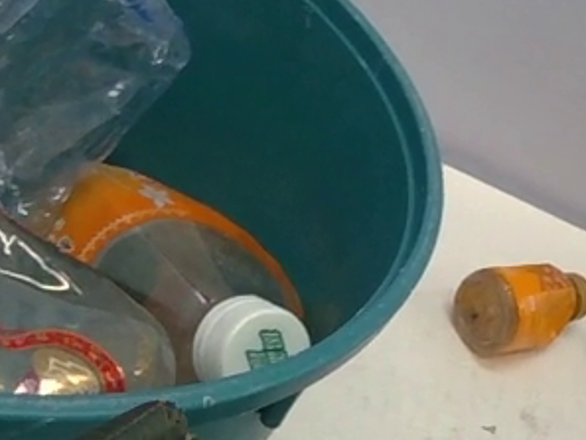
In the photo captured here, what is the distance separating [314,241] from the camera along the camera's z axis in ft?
1.06

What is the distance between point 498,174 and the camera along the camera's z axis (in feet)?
2.58

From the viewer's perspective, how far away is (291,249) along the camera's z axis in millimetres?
335

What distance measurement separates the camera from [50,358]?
203mm

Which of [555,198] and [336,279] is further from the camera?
[555,198]

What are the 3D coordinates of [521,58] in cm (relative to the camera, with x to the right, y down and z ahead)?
(19.2, -13.5, 71.0)

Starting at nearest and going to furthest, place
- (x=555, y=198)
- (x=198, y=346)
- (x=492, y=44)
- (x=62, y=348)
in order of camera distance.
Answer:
(x=62, y=348), (x=198, y=346), (x=492, y=44), (x=555, y=198)

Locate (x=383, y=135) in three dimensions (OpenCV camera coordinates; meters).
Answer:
(0.032, -0.029, 0.297)

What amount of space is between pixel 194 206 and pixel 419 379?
1.100ft

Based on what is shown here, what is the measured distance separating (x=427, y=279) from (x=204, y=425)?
483 mm

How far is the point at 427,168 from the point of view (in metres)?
0.27

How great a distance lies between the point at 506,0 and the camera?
26.88 inches

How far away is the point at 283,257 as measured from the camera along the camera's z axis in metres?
0.34

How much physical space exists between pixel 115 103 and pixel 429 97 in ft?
1.68

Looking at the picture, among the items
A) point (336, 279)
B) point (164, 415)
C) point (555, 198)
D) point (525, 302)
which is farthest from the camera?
point (555, 198)

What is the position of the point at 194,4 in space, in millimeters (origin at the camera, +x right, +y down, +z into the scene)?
(-35, -81, 351)

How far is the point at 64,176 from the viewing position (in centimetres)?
28.0

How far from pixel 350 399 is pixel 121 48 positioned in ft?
1.11

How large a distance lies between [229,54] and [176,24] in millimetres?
82

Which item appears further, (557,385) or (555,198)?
(555,198)

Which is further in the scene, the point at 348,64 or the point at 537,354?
the point at 537,354

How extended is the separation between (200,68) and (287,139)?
0.05m

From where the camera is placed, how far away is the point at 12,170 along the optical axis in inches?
10.66
